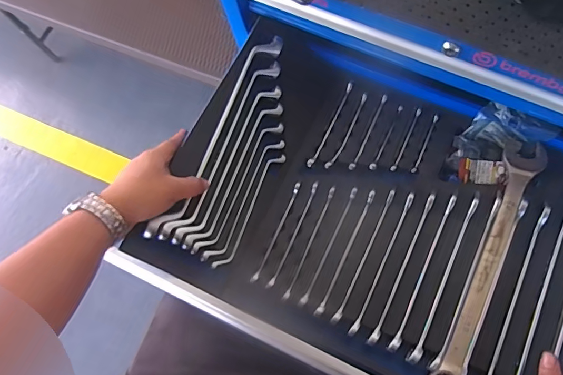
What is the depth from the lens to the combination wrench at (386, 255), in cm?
54.4
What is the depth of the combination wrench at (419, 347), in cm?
53.3
